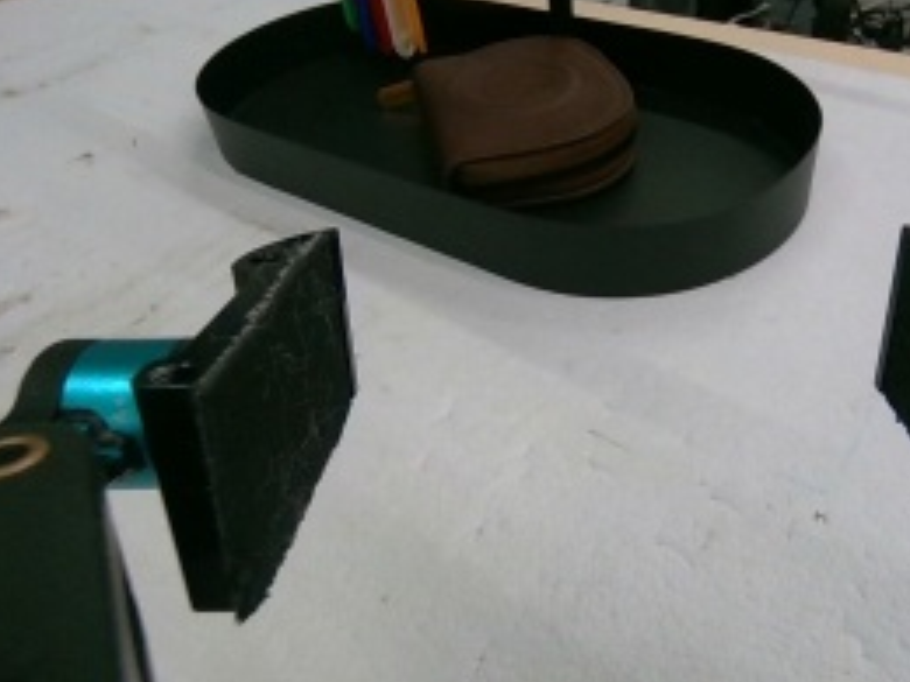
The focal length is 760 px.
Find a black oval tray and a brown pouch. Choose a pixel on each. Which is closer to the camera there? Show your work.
Black oval tray: pixel (306, 99), depth: about 39.5 cm
Brown pouch: pixel (526, 99), depth: about 31.4 cm
Depths: 31.4 < 39.5
Answer: brown pouch
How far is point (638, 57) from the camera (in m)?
0.365
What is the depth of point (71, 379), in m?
0.079
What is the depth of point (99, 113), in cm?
40.5
